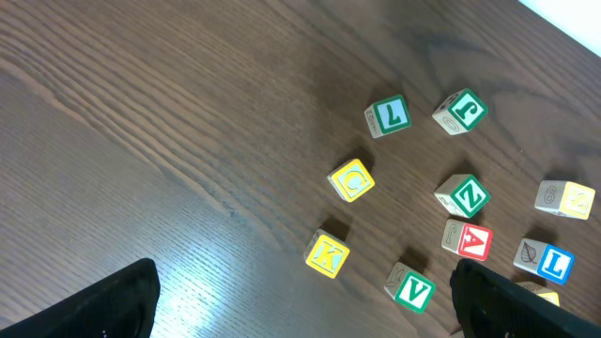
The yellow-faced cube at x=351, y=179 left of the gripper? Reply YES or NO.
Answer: NO
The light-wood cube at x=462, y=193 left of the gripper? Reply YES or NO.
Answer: NO
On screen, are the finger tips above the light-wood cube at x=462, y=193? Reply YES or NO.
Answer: NO
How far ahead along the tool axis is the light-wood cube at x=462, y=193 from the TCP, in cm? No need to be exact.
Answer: 17 centimetres
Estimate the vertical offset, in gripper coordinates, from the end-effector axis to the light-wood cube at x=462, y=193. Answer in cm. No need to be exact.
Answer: down 7 centimetres
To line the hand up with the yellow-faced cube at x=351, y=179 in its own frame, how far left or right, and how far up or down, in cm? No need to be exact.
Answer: right 4 centimetres, down 6 centimetres
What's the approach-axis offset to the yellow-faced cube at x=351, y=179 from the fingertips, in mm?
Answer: 172 millimetres
